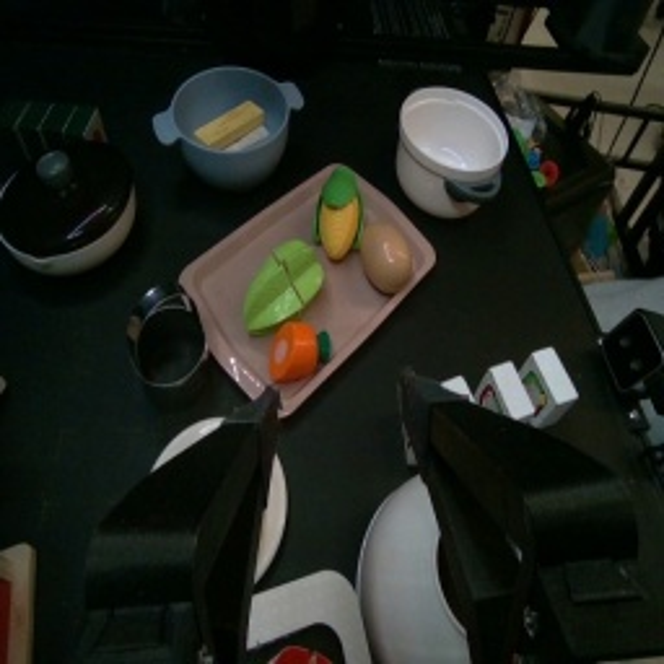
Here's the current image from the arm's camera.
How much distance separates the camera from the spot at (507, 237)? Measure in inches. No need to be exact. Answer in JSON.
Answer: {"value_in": 18}
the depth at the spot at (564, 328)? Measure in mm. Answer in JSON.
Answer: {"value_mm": 412}
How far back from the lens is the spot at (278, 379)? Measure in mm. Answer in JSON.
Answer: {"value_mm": 338}
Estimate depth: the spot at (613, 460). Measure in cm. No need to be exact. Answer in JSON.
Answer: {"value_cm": 35}
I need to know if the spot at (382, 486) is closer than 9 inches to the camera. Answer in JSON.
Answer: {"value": false}
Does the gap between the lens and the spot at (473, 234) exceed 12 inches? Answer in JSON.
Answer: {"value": true}
